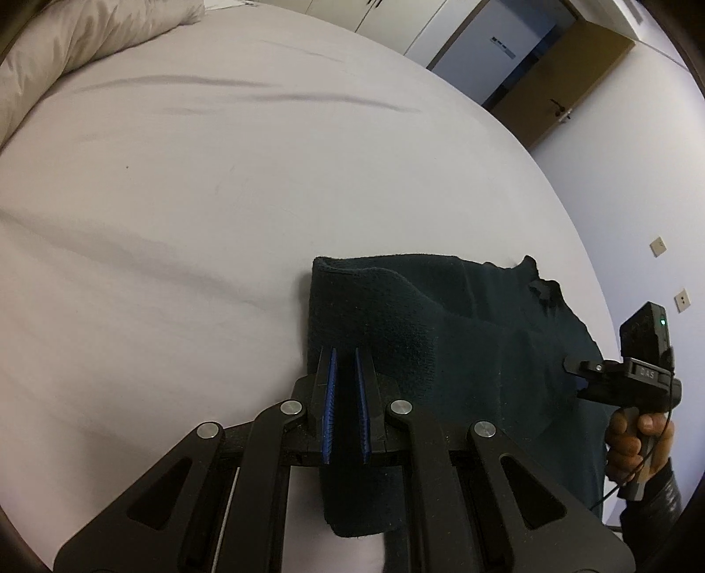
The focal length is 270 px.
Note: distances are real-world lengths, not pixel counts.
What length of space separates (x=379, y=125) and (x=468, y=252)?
0.225 metres

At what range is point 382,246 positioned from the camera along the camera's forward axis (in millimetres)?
231

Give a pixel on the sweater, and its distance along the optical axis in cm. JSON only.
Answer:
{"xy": [463, 344], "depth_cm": 20.9}

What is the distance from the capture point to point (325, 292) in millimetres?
161

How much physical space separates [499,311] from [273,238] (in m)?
0.231

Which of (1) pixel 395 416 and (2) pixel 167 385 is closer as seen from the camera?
(1) pixel 395 416

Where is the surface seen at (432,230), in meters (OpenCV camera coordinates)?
(0.091, -0.059, 0.277)

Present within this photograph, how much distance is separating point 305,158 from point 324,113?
0.385 feet

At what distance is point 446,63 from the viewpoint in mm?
2059

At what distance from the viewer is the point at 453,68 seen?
2113mm

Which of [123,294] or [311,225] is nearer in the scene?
[123,294]

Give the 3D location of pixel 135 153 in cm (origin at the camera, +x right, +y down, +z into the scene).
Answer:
(-18.2, -11.4, 16.2)

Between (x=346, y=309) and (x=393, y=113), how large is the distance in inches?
16.25

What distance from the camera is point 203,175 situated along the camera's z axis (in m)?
0.184

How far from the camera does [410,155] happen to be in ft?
1.125

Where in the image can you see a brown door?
[569,88]

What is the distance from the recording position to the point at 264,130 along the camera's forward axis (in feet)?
0.784

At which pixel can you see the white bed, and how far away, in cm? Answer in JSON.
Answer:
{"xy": [220, 221], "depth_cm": 17.4}

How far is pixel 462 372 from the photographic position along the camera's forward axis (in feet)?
0.650
